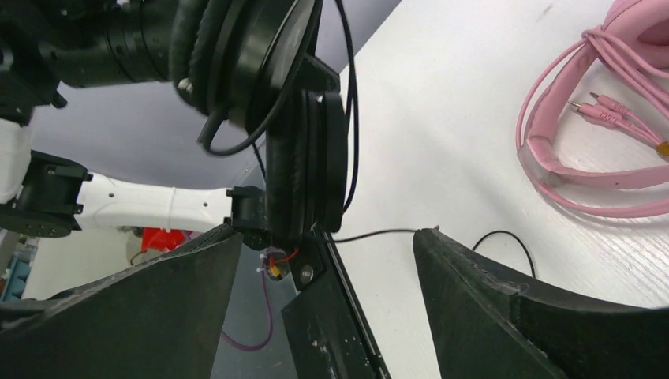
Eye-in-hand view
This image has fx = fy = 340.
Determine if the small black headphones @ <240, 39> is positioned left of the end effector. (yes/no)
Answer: Yes
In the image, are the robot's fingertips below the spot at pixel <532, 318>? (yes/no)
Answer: No
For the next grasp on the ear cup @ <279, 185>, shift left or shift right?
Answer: Left
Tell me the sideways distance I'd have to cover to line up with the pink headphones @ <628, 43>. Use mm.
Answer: Right by 255 mm
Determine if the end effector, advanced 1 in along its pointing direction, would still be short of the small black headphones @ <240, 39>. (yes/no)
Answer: Yes
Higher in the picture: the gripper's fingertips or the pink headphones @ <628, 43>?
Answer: The pink headphones @ <628, 43>
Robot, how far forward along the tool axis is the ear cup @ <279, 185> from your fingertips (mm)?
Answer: 10 mm
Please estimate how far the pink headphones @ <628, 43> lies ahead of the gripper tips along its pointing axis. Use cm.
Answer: 19.8 cm
